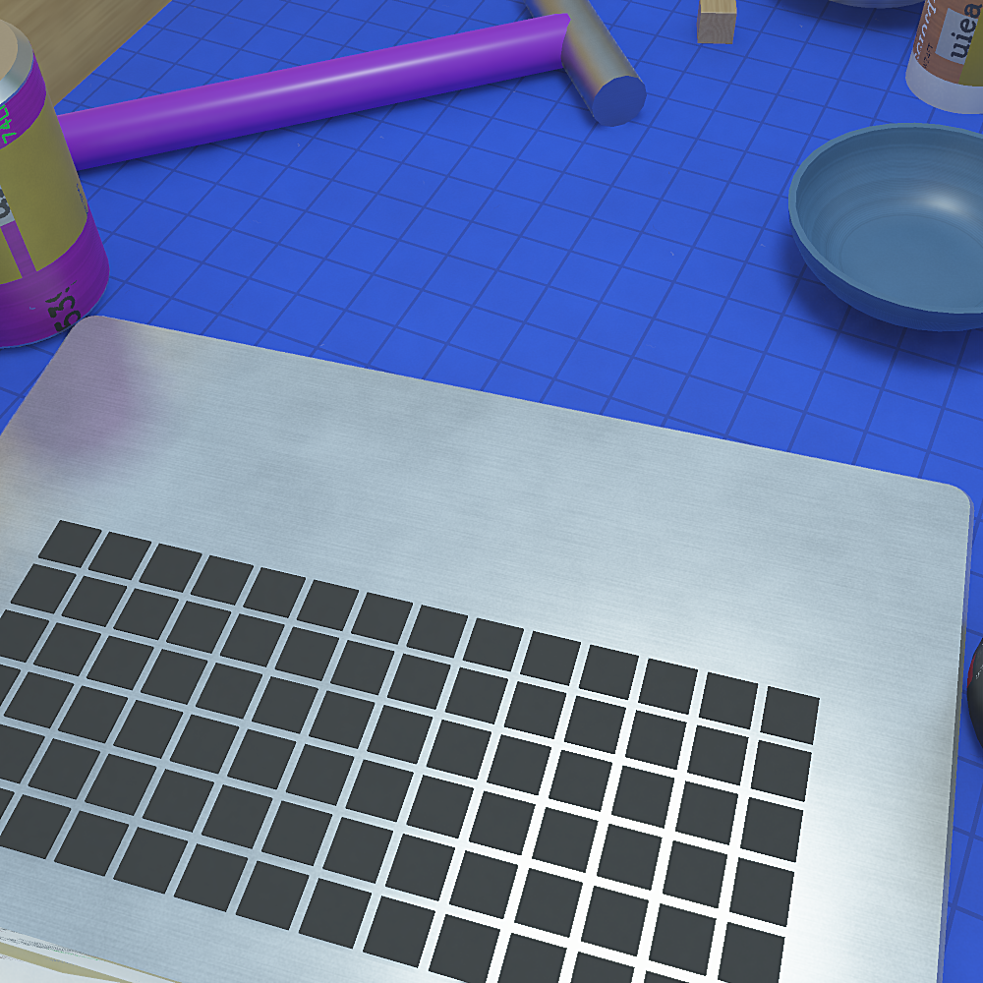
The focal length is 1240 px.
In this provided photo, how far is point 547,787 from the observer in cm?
37.1

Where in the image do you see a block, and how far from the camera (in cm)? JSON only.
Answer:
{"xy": [716, 22], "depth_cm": 61.0}

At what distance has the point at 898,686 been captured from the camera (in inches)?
15.29

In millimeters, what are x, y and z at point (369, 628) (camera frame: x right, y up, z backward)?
(-40, -45, -405)

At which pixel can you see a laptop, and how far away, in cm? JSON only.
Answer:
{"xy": [458, 686], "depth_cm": 39.1}

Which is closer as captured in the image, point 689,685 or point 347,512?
point 689,685

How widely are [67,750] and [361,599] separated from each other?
0.335 ft

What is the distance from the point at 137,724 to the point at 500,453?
15.6 centimetres

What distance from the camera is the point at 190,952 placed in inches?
13.56

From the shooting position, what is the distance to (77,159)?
1.828 feet

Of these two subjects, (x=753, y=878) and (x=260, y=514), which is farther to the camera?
(x=260, y=514)

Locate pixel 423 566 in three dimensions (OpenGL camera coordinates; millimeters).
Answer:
(-23, -25, -420)

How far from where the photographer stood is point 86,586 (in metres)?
0.418

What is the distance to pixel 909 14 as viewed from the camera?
2.072ft

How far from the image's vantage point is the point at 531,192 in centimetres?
55.5

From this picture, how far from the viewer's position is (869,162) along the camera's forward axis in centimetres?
53.1

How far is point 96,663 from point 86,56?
584 millimetres

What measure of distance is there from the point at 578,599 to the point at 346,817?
104 mm

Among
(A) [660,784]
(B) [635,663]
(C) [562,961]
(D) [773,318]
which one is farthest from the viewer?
(D) [773,318]
